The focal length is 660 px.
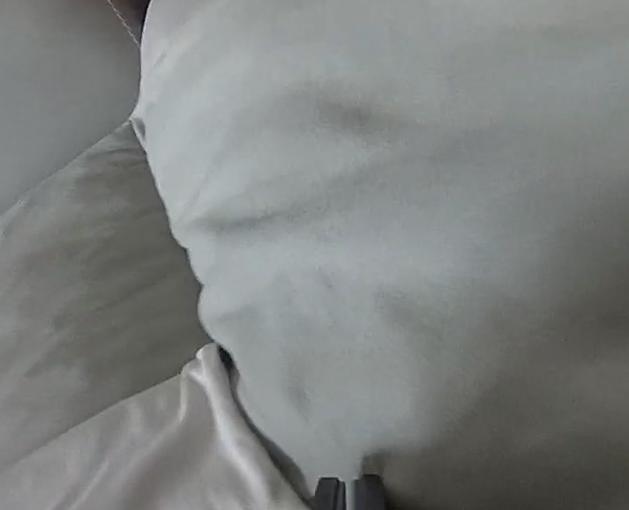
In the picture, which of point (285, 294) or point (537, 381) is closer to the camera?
point (537, 381)

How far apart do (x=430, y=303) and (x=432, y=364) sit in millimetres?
15

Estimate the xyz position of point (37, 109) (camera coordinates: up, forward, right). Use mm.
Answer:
(109, 440, -200)

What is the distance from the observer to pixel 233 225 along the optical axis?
0.241m

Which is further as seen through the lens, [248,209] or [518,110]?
[248,209]

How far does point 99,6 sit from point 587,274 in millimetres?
421

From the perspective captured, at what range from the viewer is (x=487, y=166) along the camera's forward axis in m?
0.153

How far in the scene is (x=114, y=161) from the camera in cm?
39.7

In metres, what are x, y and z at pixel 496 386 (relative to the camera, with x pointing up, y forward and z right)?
(-0.026, 0.128, 0.037)

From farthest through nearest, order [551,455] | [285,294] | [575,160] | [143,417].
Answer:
[143,417]
[285,294]
[575,160]
[551,455]

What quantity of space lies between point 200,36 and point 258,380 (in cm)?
21.2

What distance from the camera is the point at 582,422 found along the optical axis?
0.361ft

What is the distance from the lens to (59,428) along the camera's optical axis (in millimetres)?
254

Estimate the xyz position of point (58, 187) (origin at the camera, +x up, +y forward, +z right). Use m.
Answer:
(0.047, 0.406, -0.167)

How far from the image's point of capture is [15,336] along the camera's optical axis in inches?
12.39

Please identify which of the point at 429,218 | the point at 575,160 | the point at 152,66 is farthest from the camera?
the point at 152,66

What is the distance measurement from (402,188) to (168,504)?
11.8 centimetres

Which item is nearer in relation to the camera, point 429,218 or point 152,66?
point 429,218

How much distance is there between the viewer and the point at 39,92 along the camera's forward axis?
1.435 ft

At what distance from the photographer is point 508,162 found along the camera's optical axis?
0.149 meters

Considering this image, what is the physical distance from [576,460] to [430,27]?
14.3cm

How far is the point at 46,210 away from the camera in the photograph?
15.44 inches
